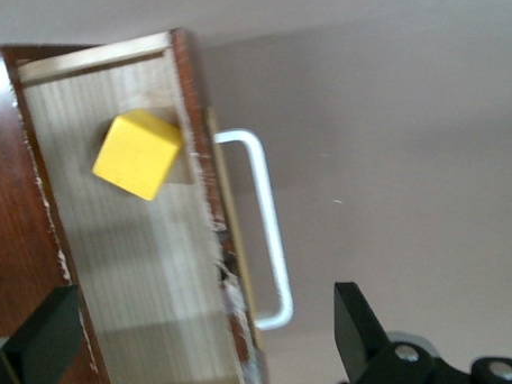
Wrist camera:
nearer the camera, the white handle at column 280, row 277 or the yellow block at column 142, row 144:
yellow block
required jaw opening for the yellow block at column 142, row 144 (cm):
4.9
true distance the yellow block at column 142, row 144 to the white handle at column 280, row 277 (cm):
28.6
